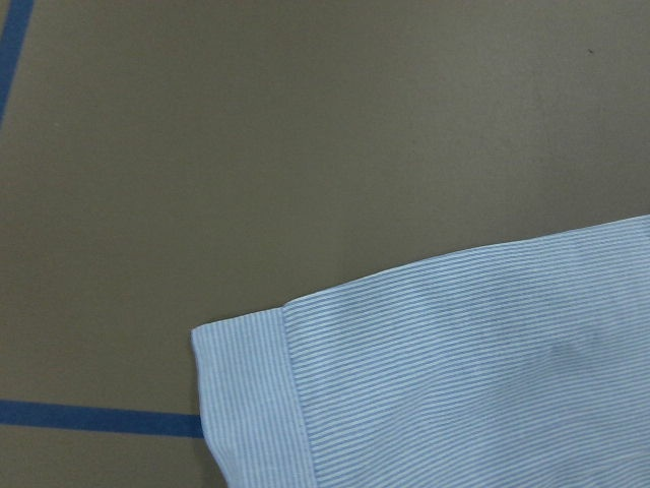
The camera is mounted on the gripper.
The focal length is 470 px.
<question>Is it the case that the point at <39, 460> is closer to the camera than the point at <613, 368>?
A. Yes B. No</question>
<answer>A.</answer>
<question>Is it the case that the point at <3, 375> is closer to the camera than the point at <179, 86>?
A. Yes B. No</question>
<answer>A.</answer>
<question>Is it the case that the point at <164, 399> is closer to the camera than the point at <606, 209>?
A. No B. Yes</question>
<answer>B.</answer>
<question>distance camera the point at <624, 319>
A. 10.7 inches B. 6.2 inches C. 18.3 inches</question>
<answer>A.</answer>
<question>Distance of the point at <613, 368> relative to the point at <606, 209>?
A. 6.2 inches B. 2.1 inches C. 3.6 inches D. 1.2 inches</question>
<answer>C.</answer>
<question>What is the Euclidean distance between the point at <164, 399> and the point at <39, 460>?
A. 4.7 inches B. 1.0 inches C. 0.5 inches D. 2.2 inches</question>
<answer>D.</answer>
